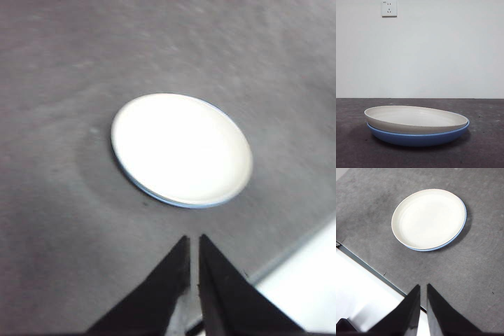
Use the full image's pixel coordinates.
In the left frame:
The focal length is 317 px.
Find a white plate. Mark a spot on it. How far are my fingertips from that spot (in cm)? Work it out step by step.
Where the fingertips would meet: pixel (197, 244), depth ≈ 12.3 cm
White plate: pixel (181, 148), depth ≈ 48.3 cm
Ahead = object depth − fingertip depth = 48.3 − 12.3 = 36.0 cm
Right of the fingertips ≈ -2.1 cm
Down from the fingertips ≈ -5.9 cm
Distance = √(ahead² + right² + down²) = √(36.0² + (-2.1)² + (-5.9)²) = 36.5 cm
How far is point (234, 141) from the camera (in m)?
0.51
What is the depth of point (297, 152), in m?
0.55
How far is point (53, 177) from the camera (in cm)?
41.2
